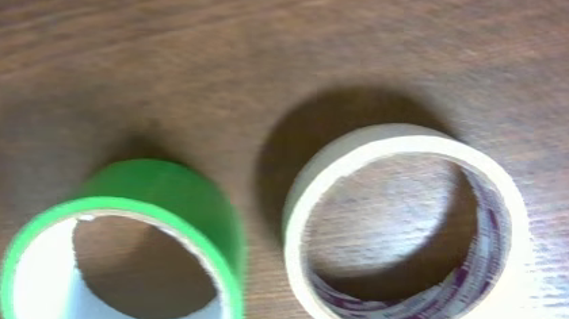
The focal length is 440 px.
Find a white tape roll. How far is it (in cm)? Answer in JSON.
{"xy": [434, 308], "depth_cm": 18.8}
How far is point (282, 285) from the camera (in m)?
0.20
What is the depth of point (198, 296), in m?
0.21
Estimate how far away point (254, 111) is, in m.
0.18
